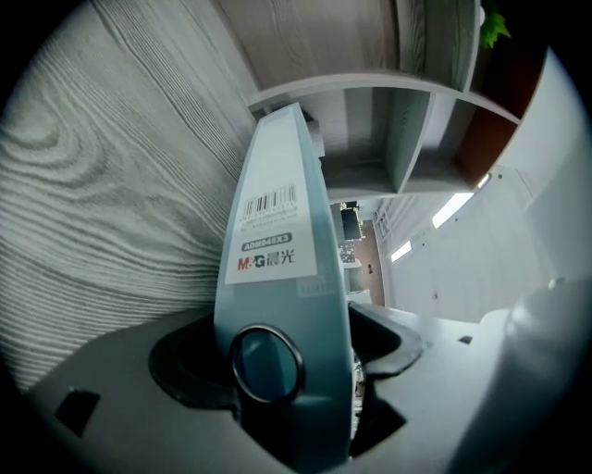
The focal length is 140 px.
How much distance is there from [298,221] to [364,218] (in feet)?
17.498

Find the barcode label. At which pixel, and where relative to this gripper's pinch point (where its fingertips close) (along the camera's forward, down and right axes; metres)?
(269, 231), offset (-0.021, -0.058, -0.024)

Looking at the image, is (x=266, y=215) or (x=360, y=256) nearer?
(x=266, y=215)

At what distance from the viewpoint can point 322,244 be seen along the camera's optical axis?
7.7 cm

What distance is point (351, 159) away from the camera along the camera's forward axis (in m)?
0.355

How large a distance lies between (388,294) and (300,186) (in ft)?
15.804

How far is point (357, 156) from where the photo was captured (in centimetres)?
34.4

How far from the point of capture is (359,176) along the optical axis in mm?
350

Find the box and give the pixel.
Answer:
(277,297)

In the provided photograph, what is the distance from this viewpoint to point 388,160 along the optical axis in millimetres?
296

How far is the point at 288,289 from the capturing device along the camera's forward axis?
71 millimetres

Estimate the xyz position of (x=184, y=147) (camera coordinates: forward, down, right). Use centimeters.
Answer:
(7.3, -6.4, -7.8)

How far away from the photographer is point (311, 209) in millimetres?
88

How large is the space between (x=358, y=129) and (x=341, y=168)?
12.1cm

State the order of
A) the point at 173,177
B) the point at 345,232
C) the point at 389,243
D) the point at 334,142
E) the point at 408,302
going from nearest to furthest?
the point at 173,177, the point at 334,142, the point at 345,232, the point at 408,302, the point at 389,243

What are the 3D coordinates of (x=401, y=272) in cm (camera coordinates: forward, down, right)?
(323.5, 93.2, 294.6)

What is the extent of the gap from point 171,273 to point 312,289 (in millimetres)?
81

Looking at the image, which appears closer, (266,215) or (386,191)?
(266,215)

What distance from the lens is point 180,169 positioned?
7.2cm
